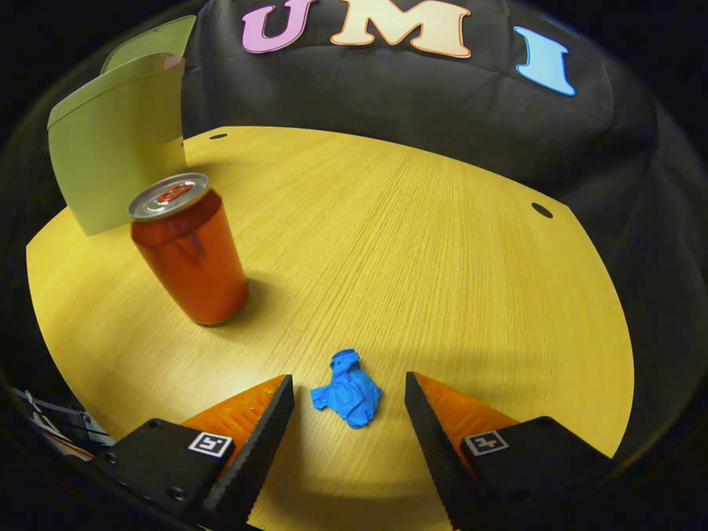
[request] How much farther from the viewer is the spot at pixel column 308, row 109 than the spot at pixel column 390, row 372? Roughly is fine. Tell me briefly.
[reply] 44 centimetres more distance.
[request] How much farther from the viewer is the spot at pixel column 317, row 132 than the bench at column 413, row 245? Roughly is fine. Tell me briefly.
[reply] 34 centimetres more distance.
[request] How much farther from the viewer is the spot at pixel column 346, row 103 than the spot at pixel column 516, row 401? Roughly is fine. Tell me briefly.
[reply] 42 centimetres more distance.
